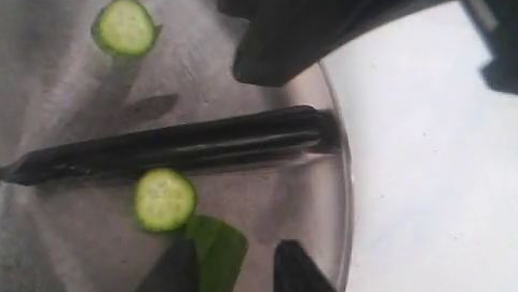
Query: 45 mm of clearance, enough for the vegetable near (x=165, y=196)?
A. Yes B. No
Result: A.
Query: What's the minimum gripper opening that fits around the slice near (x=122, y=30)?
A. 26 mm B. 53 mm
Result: A.
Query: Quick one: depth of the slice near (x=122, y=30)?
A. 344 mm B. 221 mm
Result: B.
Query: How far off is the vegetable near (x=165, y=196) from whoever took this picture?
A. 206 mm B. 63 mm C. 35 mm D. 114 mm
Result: A.
